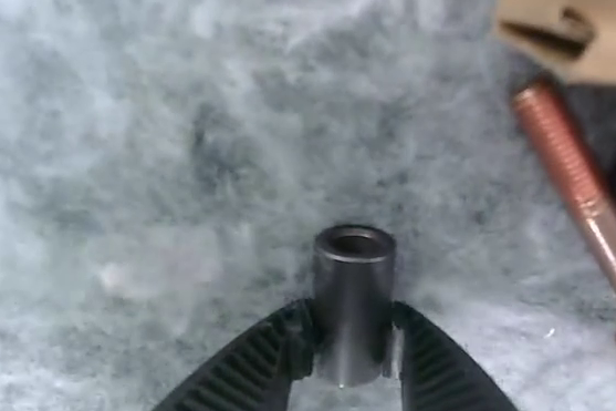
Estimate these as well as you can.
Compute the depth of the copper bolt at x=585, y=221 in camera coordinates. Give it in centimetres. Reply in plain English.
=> In camera coordinates, the copper bolt at x=585, y=221 has a depth of 11.0 cm.
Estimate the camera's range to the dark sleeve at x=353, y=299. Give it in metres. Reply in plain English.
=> Along the camera's viewing axis, the dark sleeve at x=353, y=299 is 0.112 m out.
